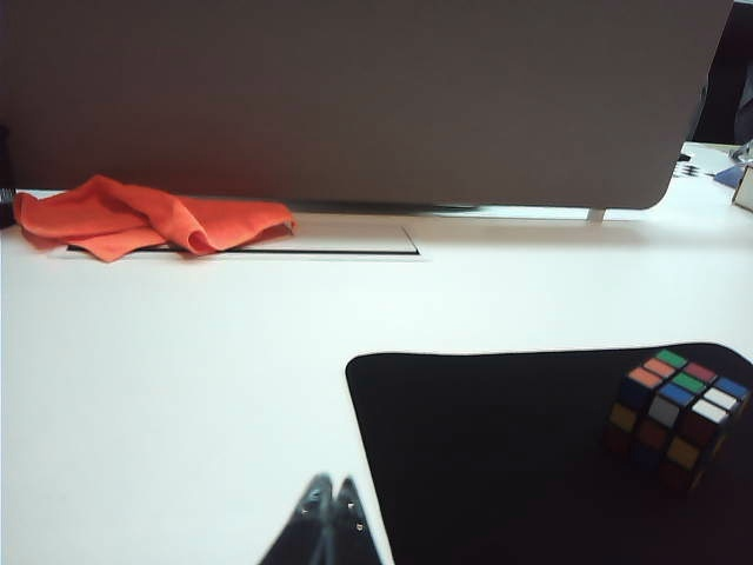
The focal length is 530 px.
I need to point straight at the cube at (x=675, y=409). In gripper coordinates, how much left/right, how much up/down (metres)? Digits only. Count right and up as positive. [+0.178, -0.139]
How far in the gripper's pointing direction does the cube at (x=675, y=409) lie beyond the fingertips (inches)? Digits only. 7.0
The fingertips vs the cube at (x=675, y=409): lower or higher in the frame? lower
